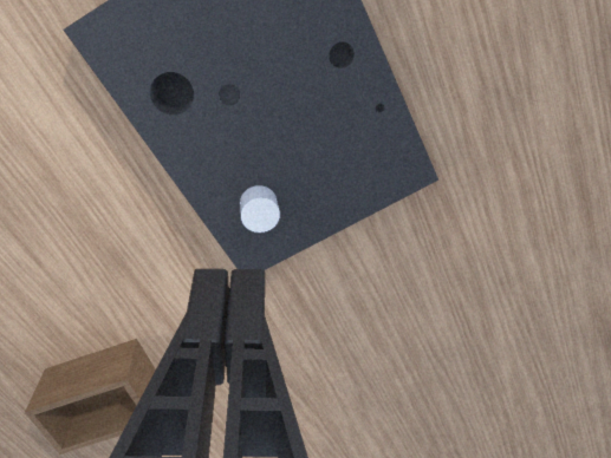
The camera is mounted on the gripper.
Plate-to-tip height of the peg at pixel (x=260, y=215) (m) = 0.02 m
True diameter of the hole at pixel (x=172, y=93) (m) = 0.03 m
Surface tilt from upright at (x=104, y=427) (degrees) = 0°
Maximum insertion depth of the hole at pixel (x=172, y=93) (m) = 0.03 m
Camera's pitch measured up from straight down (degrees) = 31°
